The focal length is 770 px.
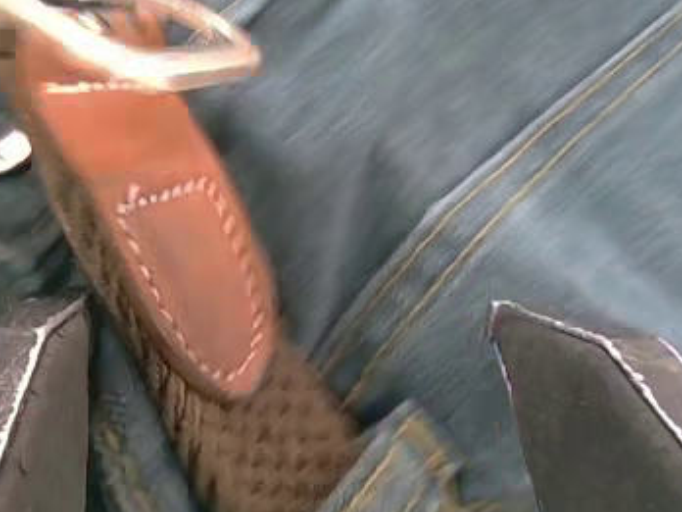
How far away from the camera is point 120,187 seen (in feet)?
0.311

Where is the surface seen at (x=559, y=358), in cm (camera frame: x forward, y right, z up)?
(9.3, 2.5, -1.2)

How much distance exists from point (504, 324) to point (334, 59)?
58mm

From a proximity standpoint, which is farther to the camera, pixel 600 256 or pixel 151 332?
pixel 600 256

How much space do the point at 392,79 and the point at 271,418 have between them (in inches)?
2.84

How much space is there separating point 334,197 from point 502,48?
0.192ft

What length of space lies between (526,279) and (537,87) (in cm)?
4.6

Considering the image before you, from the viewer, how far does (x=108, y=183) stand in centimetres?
9.3

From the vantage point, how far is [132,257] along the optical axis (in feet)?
0.305

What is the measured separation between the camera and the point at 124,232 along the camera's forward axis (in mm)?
93

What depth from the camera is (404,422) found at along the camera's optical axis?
114mm

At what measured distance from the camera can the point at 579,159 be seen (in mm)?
163

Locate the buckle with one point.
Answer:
(85, 30)

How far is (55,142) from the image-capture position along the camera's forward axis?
89 mm

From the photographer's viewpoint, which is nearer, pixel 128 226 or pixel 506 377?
pixel 128 226

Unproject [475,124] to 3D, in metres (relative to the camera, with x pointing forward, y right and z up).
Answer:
(0.153, 0.026, 0.026)

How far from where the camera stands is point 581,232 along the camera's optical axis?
15.5cm

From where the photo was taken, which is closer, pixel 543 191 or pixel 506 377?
pixel 506 377
